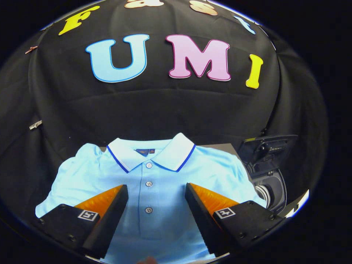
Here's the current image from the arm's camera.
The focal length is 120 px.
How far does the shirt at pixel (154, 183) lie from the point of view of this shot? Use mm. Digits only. 152
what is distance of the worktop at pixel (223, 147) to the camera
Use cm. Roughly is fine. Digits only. 28
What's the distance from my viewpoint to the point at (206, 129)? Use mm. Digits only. 777
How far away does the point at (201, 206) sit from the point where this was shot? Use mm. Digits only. 86
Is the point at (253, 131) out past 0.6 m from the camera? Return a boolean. true
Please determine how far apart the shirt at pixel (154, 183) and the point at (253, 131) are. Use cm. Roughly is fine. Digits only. 101
